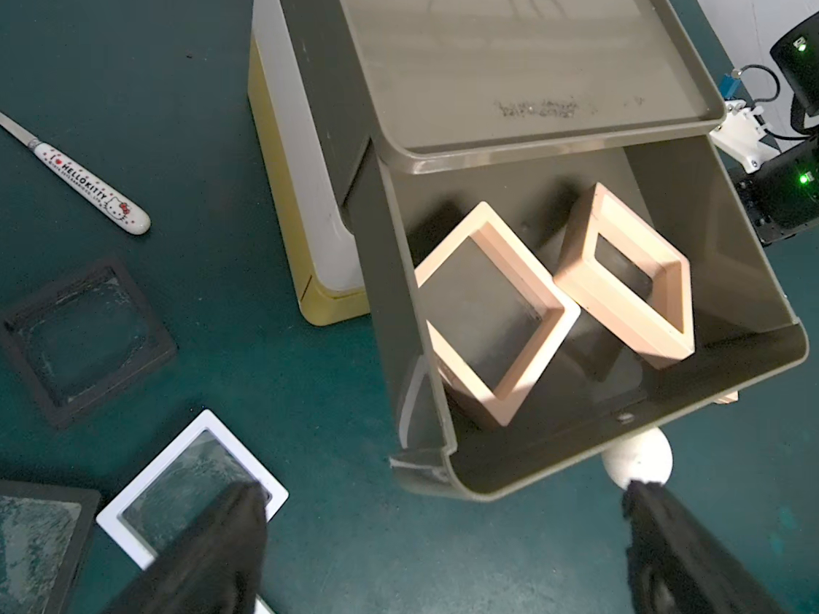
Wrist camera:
Give me the fingertip distance to the spoon at (19, 129). The gap is 36.9 cm.
